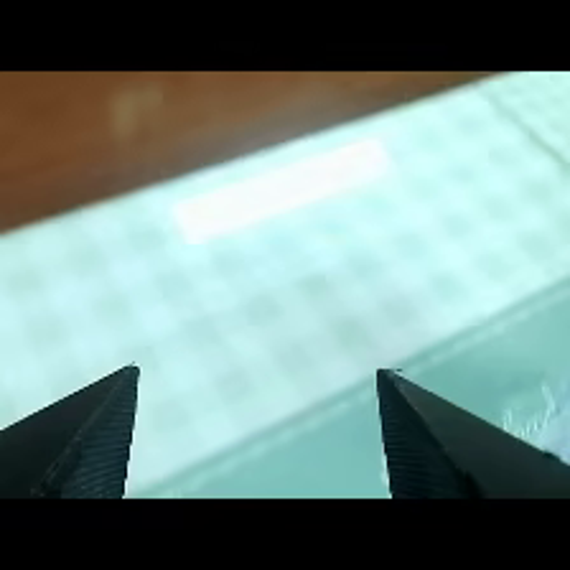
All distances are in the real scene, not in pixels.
the point at x=444, y=97 to the point at x=209, y=395 dist: 0.64m
measured distance the point at x=454, y=393 to the point at x=87, y=227: 0.48m
the point at x=474, y=281 camera distance: 0.78m
